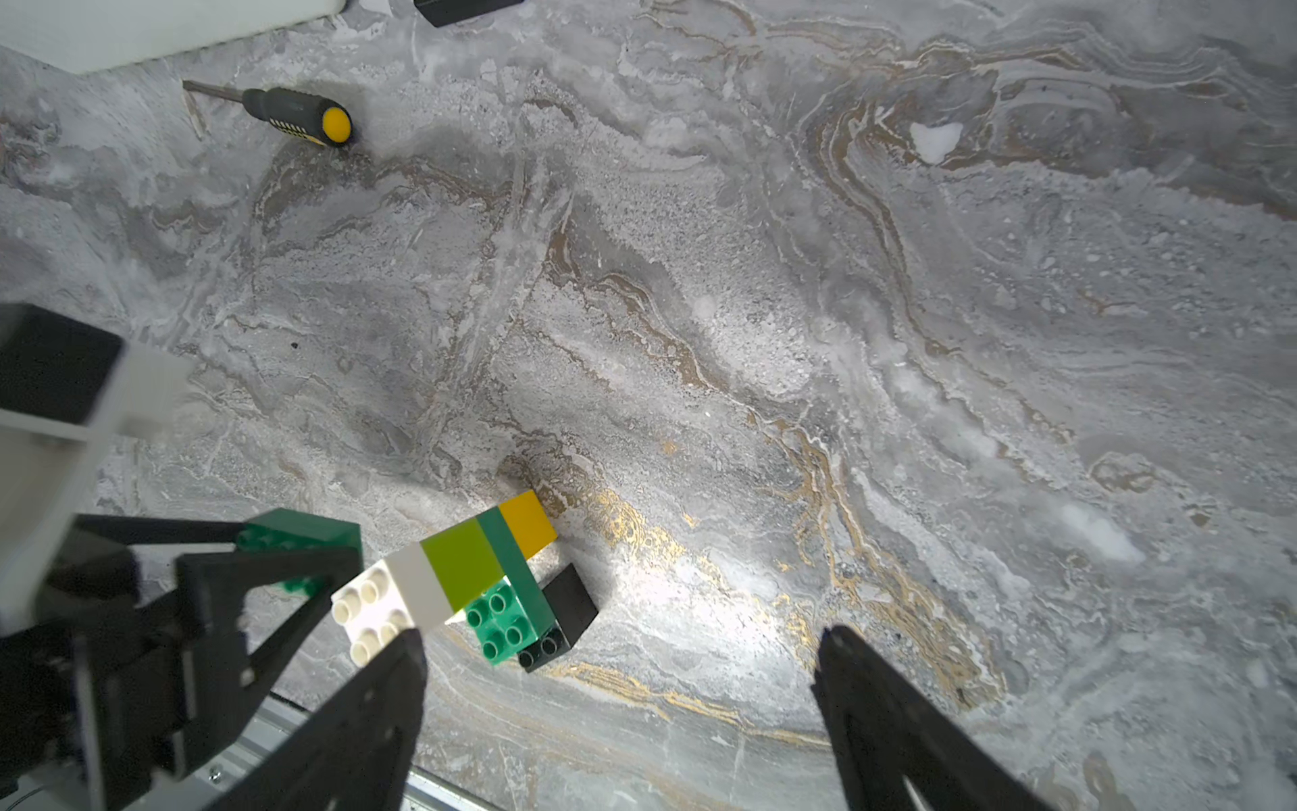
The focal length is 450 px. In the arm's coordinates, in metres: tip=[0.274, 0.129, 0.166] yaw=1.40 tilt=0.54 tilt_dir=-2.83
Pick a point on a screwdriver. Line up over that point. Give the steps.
Screwdriver: pixel (295, 111)
Going straight down, the gripper lands at: (709, 499)
Gap right in the image: about -0.261 m
Gap up in the image: about 0.223 m
Image right, in the arm's axes = (cos(yaw), sin(yaw)) = (cos(1.40), sin(1.40)) = (0.170, 0.985)
Image up, in the arm's axes = (-sin(yaw), cos(yaw)) = (-0.985, 0.170)
Move = gap right * image right + gap up * image up = -0.261 * (0.170, 0.985) + 0.223 * (-0.985, 0.170) = (-0.264, -0.219) m
Goal = tip + move = (0.274, 0.129) + (-0.264, -0.219) = (0.010, -0.090) m
Distance to move = sqrt((-0.264)^2 + (-0.219)^2) = 0.343 m
Lined up before the move (within 0.02 m)? 0.343 >= 0.02, so no
